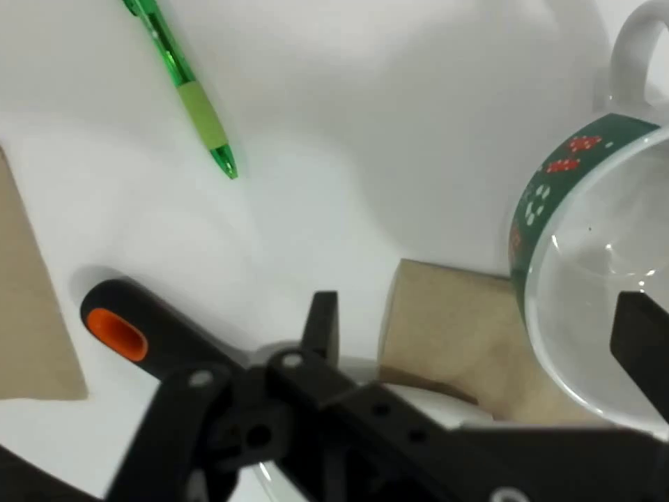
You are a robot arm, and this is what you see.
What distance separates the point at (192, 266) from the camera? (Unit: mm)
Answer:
283
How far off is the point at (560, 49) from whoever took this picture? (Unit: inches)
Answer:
8.4
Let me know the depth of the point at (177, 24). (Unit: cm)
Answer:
23.5
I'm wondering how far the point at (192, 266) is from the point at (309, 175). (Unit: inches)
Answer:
3.3
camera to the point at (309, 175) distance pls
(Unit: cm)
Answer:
25.3
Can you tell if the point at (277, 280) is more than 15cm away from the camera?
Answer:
Yep
